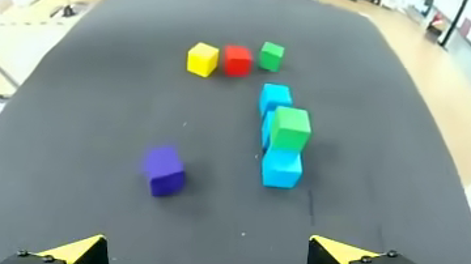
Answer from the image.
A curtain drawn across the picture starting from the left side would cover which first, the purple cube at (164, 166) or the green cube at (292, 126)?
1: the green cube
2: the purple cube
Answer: 2
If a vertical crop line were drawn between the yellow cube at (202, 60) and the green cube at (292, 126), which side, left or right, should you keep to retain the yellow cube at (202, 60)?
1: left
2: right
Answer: 1
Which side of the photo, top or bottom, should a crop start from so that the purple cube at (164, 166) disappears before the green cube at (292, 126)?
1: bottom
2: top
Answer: 1
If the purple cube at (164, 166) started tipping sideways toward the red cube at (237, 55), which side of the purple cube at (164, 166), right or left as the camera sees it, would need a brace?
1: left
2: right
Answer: 2
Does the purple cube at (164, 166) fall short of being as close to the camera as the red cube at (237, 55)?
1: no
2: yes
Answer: 1
